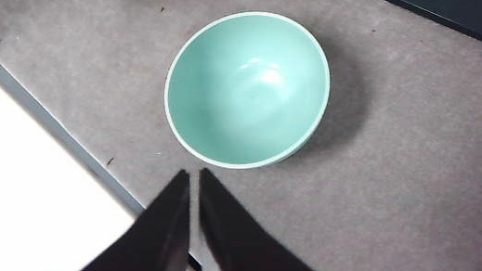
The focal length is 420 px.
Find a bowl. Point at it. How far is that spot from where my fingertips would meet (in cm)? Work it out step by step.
Where the fingertips would meet: at (195, 182), depth: about 12.3 cm
Bowl: at (247, 85), depth: about 35.1 cm
Forward = object depth - fingertip depth = 35.1 - 12.3 = 22.8 cm
Right of the fingertips: about 4.6 cm
Down from the fingertips: about -2.7 cm
Straight-line distance = sqrt(forward^2 + right^2 + down^2) = sqrt(22.8^2 + 4.6^2 + (-2.7)^2) = 23.4 cm
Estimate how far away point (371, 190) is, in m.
0.29
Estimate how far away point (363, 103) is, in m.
0.32
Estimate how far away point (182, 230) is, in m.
0.10
